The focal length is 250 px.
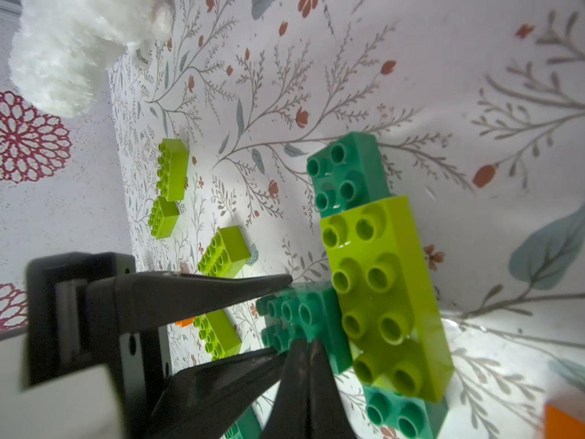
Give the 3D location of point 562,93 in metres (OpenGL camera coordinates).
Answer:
(0.085, 0.037, -0.070)

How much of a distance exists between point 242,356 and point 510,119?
0.523 ft

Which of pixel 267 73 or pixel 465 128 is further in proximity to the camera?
pixel 267 73

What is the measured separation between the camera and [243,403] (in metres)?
0.12

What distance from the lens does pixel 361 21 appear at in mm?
116

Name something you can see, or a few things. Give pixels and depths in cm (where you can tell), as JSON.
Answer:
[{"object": "lime green brick", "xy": [381, 296]}, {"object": "held brick", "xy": [302, 315], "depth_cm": 11.1}]

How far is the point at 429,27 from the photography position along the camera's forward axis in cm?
9.5

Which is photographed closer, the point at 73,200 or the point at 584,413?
the point at 584,413

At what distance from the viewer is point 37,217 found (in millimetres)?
576

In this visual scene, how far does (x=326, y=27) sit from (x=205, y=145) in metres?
0.17

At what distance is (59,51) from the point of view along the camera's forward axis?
0.848ft

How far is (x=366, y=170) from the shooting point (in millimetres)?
102

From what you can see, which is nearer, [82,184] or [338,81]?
[338,81]

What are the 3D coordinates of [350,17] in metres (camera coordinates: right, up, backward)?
(0.030, 0.095, -0.120)

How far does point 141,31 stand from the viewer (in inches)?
10.91

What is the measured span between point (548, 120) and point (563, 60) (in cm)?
1.7

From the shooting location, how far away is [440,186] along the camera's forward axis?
10.0cm

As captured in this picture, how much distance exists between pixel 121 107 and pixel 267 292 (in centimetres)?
56.1
